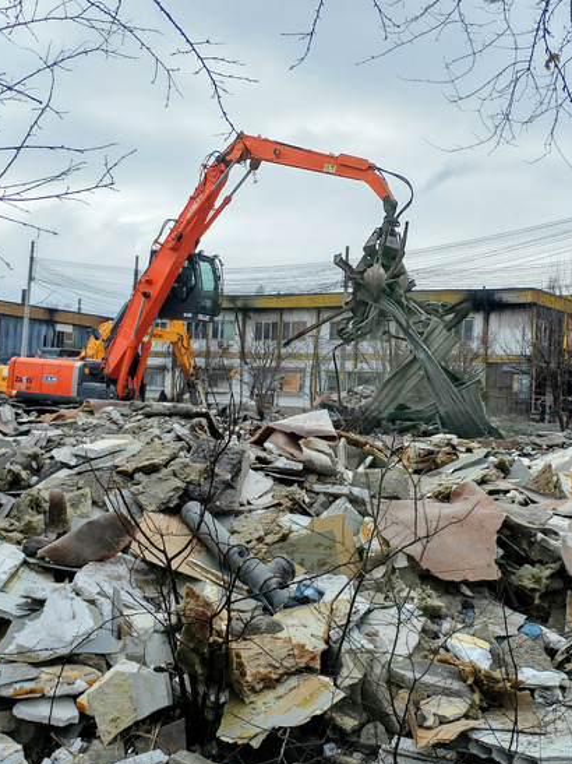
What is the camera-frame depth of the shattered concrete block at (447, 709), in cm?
357.0
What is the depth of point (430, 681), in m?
3.742
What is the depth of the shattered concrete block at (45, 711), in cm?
341.8
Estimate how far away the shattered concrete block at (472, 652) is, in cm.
416.8
